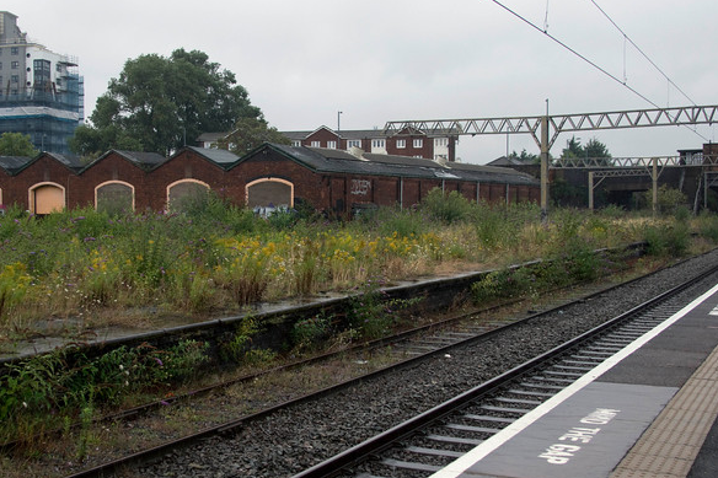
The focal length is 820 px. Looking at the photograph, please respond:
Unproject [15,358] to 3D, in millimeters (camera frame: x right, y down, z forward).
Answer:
(-3025, 1050, 7003)

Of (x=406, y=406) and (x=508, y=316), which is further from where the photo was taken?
(x=508, y=316)

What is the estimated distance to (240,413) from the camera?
7.95 m

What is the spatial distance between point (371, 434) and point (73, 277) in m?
5.33

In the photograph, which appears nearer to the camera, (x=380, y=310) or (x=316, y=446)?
(x=316, y=446)

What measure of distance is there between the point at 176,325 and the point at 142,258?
2.60 meters

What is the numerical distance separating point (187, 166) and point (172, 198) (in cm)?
262

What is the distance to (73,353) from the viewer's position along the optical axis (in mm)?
7655

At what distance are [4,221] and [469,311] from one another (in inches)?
346

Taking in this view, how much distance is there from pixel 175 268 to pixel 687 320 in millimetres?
9911

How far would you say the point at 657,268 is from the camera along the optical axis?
29826mm

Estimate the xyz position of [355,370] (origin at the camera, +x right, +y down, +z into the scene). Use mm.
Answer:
(-42, 1663, 10356)

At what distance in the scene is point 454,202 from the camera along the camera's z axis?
37.4m

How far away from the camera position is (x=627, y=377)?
33.5ft

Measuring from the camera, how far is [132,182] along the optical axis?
156 feet

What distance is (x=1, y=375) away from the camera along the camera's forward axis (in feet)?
22.7

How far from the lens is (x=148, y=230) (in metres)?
12.8

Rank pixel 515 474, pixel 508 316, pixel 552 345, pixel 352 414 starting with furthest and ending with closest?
pixel 508 316 → pixel 552 345 → pixel 352 414 → pixel 515 474

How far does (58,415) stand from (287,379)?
307cm

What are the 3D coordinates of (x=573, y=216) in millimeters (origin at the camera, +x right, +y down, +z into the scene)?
(7231, -738, 28446)

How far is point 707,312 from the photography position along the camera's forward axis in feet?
56.6

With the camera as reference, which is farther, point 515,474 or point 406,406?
point 406,406

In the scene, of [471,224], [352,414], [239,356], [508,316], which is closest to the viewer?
[352,414]
